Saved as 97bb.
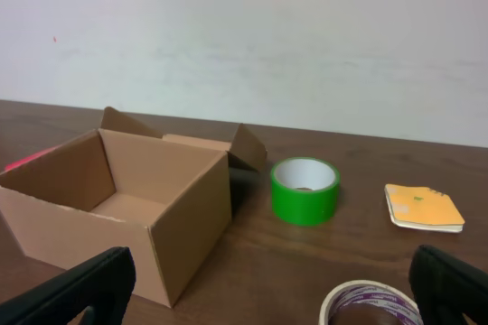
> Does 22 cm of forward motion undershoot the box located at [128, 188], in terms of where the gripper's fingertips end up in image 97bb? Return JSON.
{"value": true}
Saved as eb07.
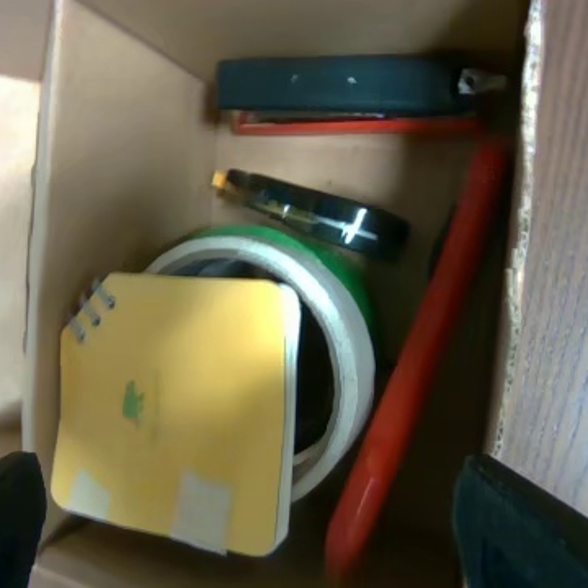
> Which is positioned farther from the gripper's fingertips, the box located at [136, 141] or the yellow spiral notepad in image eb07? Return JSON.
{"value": "box"}
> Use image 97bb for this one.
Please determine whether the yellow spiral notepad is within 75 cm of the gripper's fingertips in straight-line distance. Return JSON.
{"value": true}
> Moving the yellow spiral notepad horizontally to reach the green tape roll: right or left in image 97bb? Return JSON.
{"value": "left"}
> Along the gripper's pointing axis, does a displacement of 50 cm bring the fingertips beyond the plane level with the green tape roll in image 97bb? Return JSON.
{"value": true}
